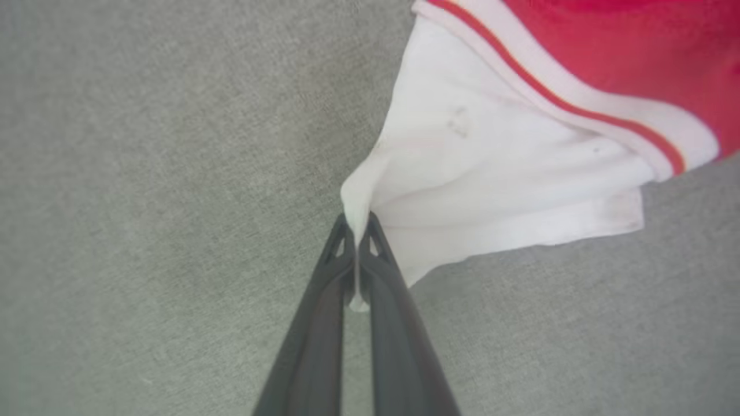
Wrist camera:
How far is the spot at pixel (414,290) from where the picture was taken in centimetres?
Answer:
~12.8 centimetres.
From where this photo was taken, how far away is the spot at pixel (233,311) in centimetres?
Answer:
~13.3 centimetres.
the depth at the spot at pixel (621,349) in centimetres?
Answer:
~13.3 centimetres.
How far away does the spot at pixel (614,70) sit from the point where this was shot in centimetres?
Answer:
~11.1 centimetres.
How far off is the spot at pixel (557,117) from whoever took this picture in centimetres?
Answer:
~11.3 centimetres.
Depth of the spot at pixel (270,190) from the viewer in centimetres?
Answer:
~12.5 centimetres.
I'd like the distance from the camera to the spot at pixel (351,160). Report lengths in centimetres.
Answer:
~12.2 centimetres.
